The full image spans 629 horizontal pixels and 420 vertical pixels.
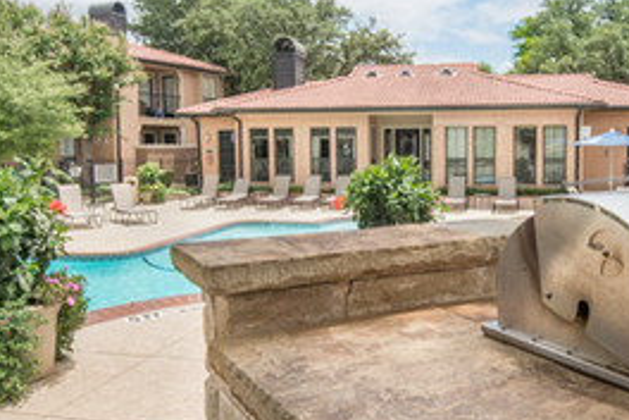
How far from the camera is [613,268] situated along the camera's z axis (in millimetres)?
1420

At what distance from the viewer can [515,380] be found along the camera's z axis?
1.56 meters

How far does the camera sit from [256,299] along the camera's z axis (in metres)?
2.05

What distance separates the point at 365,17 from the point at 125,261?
32.5 m

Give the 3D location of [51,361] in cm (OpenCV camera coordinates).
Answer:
(-212, 124, 634)

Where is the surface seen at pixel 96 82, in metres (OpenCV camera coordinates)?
(-7.71, -4.49, 28.48)

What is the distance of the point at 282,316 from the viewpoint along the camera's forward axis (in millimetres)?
2076

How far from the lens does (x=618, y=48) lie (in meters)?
39.7

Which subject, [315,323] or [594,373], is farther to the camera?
[315,323]

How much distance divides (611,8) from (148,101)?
27880 mm

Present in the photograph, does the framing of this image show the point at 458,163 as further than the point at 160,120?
No

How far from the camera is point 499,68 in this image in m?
61.7

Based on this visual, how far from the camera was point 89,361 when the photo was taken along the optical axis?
6762 millimetres

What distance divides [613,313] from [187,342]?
20.4ft

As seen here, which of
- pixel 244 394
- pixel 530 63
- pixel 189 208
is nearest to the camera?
pixel 244 394

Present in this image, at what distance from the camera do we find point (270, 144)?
92.0ft

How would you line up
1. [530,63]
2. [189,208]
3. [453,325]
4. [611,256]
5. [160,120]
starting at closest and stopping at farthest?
[611,256], [453,325], [189,208], [160,120], [530,63]

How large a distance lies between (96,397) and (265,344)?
419 cm

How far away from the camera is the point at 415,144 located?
2723 centimetres

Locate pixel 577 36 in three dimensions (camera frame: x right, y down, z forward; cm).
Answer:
(1575, -1026, 4573)

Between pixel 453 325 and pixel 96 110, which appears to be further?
pixel 96 110

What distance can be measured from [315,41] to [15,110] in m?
24.3

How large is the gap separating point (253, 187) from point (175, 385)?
70.6 ft
